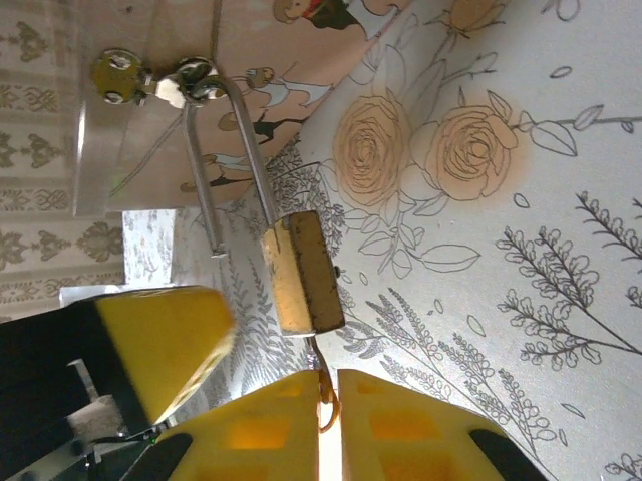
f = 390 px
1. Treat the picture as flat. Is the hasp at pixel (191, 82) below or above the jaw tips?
above
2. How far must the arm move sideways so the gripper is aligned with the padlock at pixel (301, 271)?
6 millimeters to the left
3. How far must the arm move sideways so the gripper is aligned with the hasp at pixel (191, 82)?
41 millimeters to the left
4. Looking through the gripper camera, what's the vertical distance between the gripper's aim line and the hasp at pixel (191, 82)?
65 millimeters up
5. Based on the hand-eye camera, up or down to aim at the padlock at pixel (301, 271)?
up
